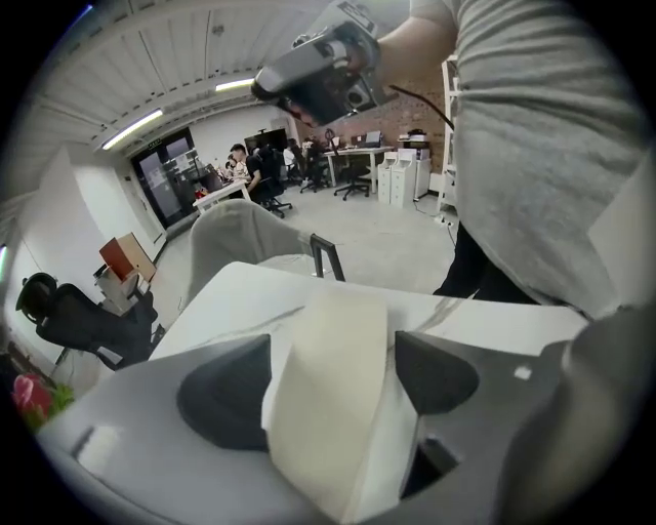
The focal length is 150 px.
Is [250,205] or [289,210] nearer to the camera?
[250,205]

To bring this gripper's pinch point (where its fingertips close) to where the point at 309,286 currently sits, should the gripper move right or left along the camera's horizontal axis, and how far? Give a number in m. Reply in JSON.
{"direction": "left", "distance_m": 0.033}

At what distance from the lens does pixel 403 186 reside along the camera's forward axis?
1.785 meters

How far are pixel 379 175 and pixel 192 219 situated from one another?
16.718ft

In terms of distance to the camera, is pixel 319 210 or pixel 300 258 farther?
pixel 319 210

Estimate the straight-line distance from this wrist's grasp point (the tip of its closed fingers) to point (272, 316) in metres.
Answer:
0.077

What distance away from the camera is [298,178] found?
415.5 centimetres

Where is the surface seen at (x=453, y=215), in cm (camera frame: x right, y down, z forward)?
(155.3, -55.3, 162.6)

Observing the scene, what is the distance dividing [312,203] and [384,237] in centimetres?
166.6

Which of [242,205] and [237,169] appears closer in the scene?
[242,205]

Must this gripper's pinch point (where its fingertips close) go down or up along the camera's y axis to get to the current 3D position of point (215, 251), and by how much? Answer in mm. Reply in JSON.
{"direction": "up", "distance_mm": 79}

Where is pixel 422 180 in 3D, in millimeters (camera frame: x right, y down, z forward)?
(1375, -1184, 1983)

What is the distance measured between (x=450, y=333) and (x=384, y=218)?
1886 mm

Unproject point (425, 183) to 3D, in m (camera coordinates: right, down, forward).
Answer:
(1.487, -1.206, 2.068)

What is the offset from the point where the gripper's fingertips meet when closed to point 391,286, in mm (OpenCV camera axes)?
(417, 145, 945)

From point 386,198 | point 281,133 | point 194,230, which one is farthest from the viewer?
point 281,133

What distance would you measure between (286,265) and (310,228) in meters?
0.685

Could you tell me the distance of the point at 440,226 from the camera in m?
1.520

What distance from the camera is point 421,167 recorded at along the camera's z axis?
5.999 ft

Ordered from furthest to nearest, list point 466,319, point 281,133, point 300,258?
point 281,133 → point 300,258 → point 466,319

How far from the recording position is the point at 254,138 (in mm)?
3414

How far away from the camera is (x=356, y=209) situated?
2.156 meters

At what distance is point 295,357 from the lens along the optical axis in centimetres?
9.6

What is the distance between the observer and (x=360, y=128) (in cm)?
259.2

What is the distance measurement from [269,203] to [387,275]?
89.19 inches

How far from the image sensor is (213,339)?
13.4 cm

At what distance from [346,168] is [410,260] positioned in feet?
6.695
